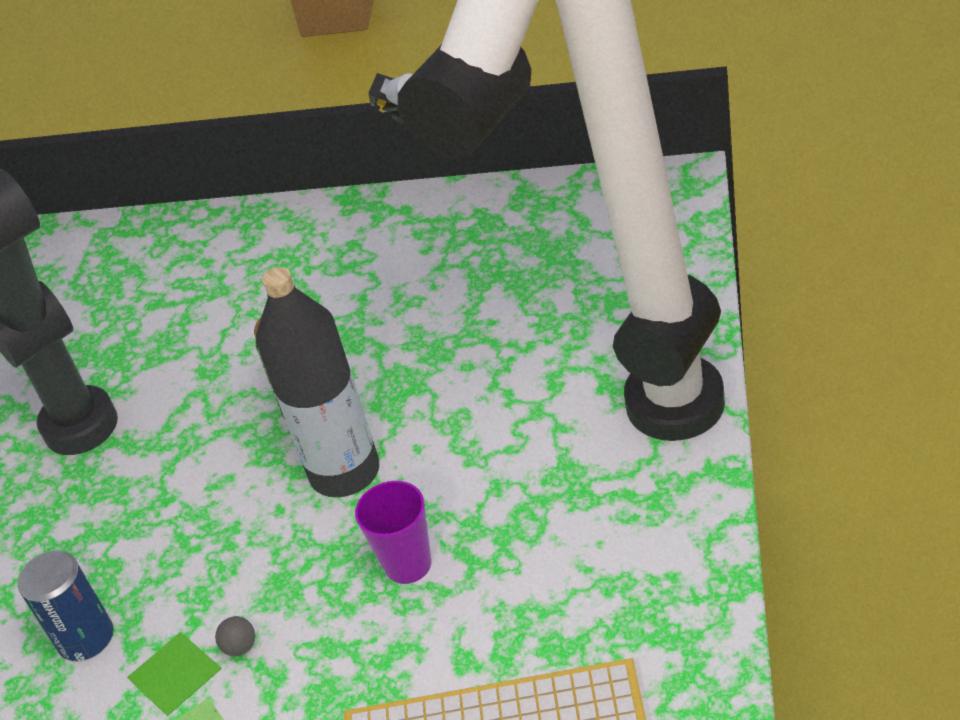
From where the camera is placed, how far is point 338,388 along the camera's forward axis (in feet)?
5.349

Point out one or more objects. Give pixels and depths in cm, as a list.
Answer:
- tile (174, 673): 159.4 cm
- can (65, 605): 156.0 cm

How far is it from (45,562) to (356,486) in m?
0.361

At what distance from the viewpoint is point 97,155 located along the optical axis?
2152mm

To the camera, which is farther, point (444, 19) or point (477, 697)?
point (444, 19)

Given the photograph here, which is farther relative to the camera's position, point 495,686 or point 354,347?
point 354,347

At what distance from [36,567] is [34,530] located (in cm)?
21.7

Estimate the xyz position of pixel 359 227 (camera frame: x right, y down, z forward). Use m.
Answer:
(-0.170, -0.187, 2.090)

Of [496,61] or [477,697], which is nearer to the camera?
[496,61]

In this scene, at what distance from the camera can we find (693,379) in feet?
5.526

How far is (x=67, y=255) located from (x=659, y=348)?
3.200 ft

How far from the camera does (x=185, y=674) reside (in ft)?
5.218

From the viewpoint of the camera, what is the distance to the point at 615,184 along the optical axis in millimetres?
1496

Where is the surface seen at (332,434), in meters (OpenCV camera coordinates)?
(-0.166, 0.084, 1.663)

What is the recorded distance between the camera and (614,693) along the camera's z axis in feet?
4.833

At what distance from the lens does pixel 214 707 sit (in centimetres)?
155.6

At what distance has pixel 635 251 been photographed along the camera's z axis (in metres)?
1.549

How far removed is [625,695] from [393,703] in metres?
0.237
